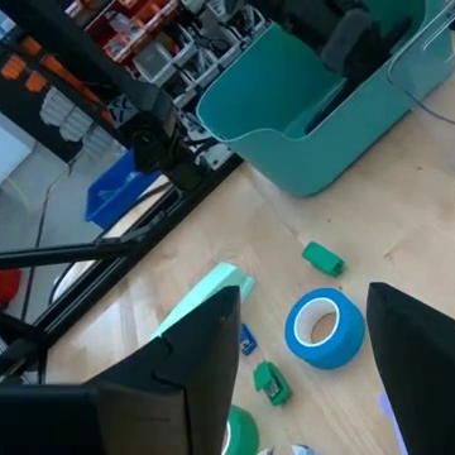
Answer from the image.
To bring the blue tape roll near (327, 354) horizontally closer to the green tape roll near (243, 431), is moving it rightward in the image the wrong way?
yes
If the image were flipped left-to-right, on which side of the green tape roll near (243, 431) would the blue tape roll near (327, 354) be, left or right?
left
